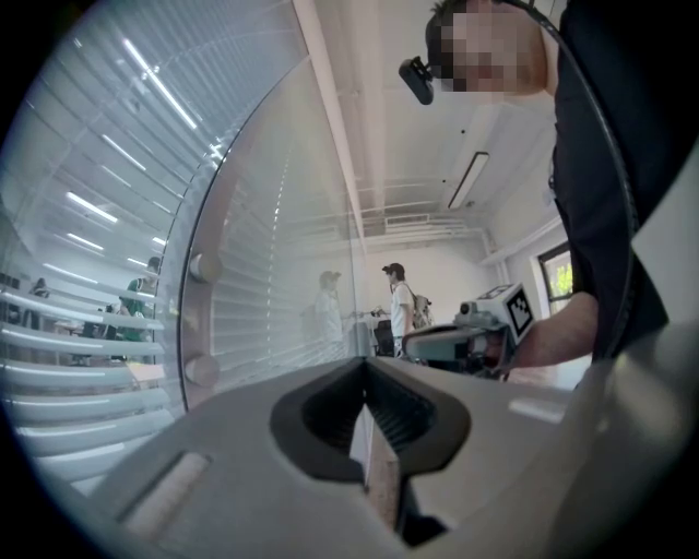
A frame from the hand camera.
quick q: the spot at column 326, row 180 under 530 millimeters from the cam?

no

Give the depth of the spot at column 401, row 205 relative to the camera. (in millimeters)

approx. 3105 millimeters

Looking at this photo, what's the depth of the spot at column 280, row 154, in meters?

approx. 0.327 meters

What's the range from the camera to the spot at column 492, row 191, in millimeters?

approx. 2389 millimeters

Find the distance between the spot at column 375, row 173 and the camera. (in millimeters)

approx. 2422 millimeters

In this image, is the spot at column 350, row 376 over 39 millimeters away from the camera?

yes

